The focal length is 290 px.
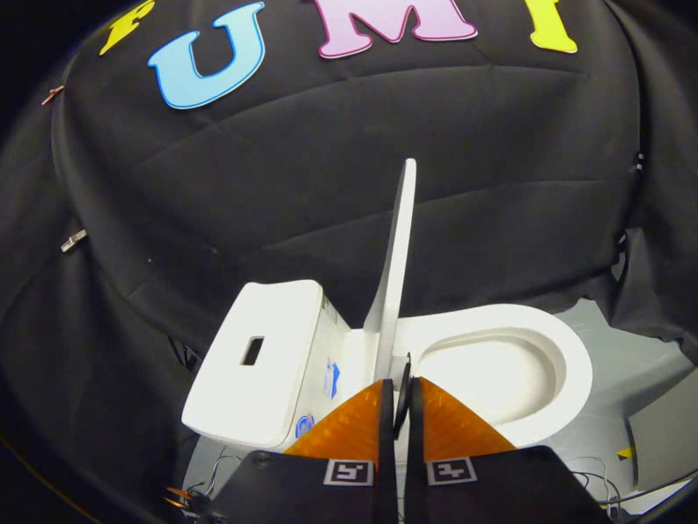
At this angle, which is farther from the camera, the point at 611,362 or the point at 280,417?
the point at 611,362

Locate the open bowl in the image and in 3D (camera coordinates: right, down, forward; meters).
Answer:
(511,364), at (0.352, 0.263, 0.527)

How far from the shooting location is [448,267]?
0.80 meters

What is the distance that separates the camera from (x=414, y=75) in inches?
19.81

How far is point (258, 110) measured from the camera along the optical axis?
56.0 centimetres

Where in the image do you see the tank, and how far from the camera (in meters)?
(260,356), 0.425 meters

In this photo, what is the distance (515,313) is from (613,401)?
0.65 m

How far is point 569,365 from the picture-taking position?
1.232 ft

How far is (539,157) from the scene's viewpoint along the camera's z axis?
1.942 feet

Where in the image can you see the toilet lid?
(397, 258)

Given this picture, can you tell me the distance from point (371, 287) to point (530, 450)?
793 mm

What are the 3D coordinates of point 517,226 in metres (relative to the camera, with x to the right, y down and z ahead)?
(0.476, -0.121, 0.717)

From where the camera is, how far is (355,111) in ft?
1.86

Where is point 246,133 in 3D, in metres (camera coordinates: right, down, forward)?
(-0.255, -0.344, 0.593)

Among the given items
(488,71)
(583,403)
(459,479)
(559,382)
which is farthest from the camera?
(488,71)

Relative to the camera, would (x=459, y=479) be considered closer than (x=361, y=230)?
Yes

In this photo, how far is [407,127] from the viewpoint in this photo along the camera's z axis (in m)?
0.58

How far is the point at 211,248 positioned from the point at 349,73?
63.1 centimetres

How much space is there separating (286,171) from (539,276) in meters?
0.87

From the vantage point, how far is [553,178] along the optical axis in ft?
2.04
